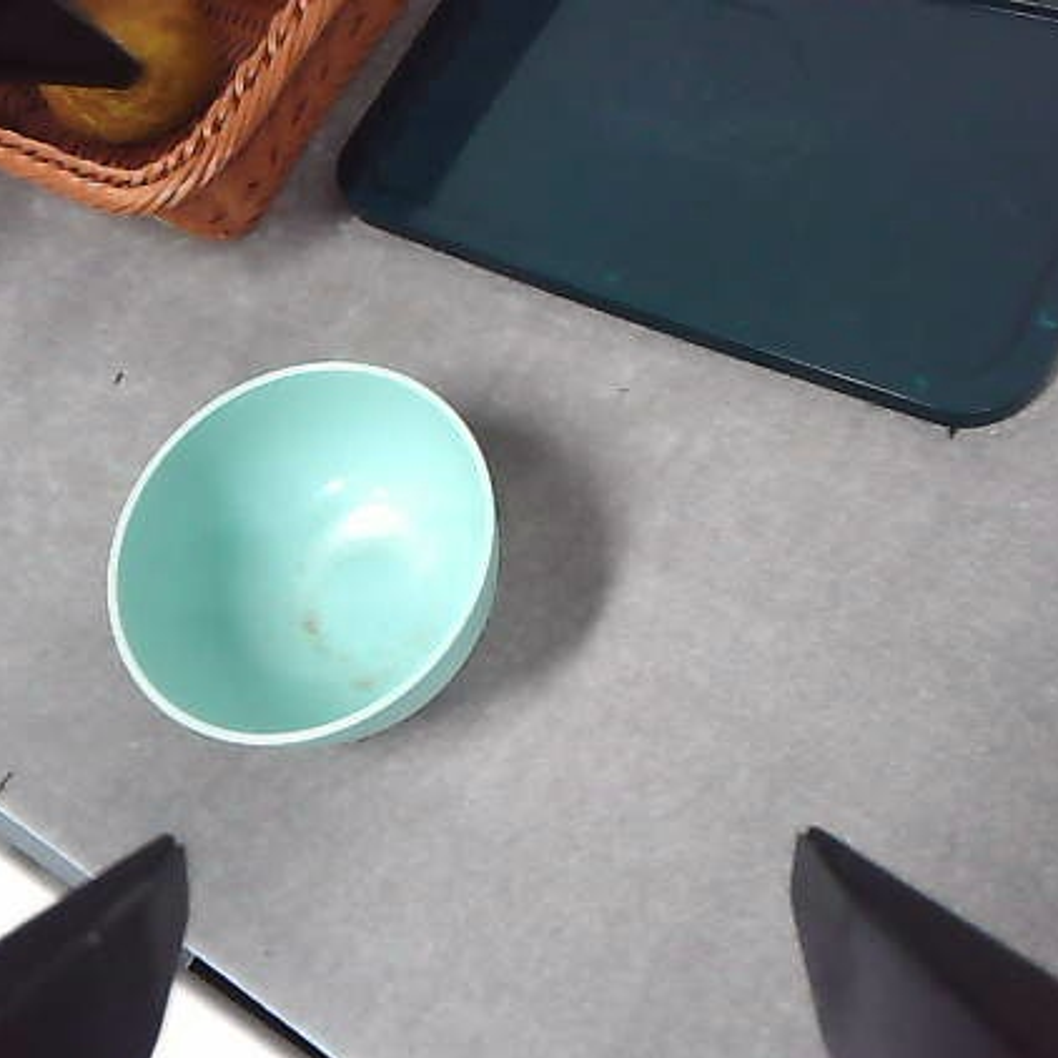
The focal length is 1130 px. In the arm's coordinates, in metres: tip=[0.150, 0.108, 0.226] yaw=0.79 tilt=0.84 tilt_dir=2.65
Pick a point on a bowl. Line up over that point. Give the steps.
Bowl: pixel (307, 557)
Going straight down, the gripper lands at: (717, 1015)
Error right in the image: about -0.124 m
Error up in the image: about 0.144 m
Image right, in the arm's axes = (cos(yaw), sin(yaw)) = (cos(0.79), sin(0.79)) = (0.704, 0.710)
Image up, in the arm's axes = (-sin(yaw), cos(yaw)) = (-0.710, 0.704)
Move = error right * image right + error up * image up = -0.124 * (0.704, 0.710) + 0.144 * (-0.710, 0.704) = (-0.190, 0.013) m
New position = tip + move = (0.150, 0.108) + (-0.190, 0.013) = (-0.040, 0.121) m
Length of the move = sqrt((-0.190)^2 + 0.013^2) = 0.190 m
Lined up before the move (within 0.02 m)? 0.190 >= 0.02, so no
